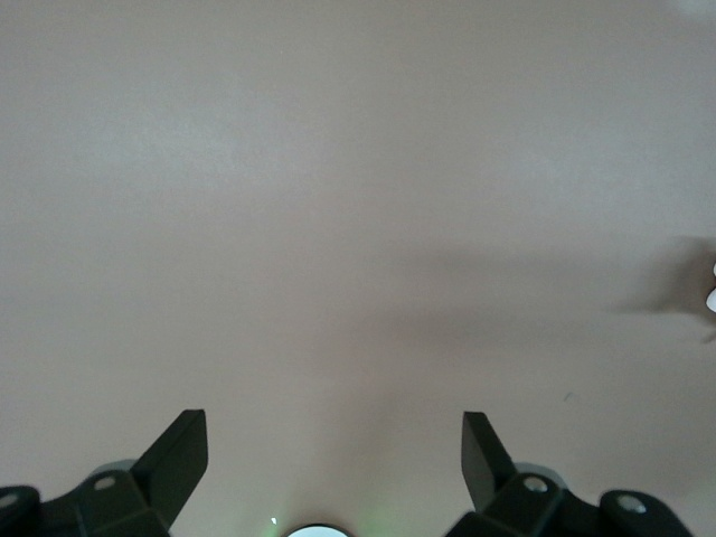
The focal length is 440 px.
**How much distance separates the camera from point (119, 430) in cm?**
67.4 centimetres

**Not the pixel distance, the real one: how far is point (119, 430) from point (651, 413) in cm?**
85.7 centimetres

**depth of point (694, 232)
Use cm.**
65.3 centimetres

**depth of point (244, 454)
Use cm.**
69.1 centimetres

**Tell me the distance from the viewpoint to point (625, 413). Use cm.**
70.3 centimetres

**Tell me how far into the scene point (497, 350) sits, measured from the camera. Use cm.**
67.5 centimetres

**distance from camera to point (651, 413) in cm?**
70.5 centimetres

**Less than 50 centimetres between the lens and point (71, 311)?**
No

